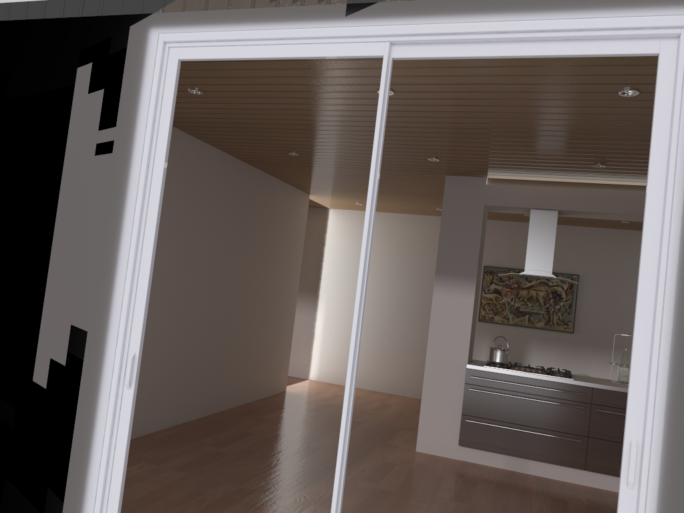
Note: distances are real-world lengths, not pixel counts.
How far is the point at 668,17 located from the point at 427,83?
1439 mm

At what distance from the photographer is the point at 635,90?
3.12 m

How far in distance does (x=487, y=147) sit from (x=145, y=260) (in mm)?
2900

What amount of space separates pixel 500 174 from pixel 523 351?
361cm

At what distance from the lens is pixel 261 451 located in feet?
16.7

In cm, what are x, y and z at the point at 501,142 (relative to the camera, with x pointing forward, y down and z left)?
(444, -85, -120)

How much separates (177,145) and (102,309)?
8.93ft

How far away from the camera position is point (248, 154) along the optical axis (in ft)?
19.6

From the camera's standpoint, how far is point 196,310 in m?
5.78

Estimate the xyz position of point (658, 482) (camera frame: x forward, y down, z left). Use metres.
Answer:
(2.03, 0.77, -1.08)

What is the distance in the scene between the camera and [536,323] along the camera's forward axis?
8220 millimetres

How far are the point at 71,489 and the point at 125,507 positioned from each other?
91 centimetres

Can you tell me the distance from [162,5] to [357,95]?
132 centimetres

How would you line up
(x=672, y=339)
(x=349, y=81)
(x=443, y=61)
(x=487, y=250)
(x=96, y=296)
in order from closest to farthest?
(x=672, y=339) → (x=96, y=296) → (x=443, y=61) → (x=349, y=81) → (x=487, y=250)

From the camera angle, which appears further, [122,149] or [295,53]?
[122,149]

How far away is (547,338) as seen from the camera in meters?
8.18

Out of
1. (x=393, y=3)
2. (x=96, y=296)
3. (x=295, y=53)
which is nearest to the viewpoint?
(x=393, y=3)

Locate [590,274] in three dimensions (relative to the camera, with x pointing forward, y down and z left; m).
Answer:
(8.07, 0.24, -3.38)

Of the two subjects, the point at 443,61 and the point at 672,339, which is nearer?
the point at 672,339

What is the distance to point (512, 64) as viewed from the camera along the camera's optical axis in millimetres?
2993

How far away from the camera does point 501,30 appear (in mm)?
2337

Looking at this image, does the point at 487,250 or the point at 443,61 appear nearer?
the point at 443,61

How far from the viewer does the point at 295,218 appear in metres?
7.80
